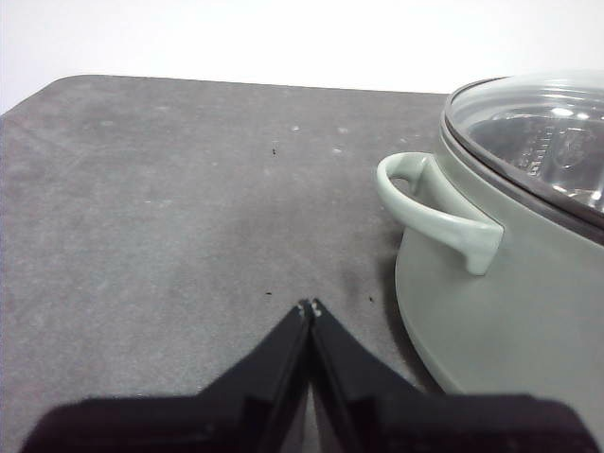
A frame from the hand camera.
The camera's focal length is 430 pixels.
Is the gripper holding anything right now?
No, the gripper doesn't appear to be holding anything.

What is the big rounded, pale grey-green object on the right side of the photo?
It looks like a cooking pot or a similar cooking appliance.

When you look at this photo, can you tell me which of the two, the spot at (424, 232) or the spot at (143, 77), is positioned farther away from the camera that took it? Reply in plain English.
The spot at (143, 77) is deeper.

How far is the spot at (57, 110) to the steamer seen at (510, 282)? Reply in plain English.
~607 mm

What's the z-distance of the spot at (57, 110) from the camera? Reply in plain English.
Somewhere near 583 mm.

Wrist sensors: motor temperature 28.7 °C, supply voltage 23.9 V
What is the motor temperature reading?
The motor temperature is 28.7 °C.

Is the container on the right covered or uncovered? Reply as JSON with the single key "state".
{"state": "covered"}

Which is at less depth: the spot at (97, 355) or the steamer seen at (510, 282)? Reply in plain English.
It looks like the steamer seen at (510, 282) is nearer.

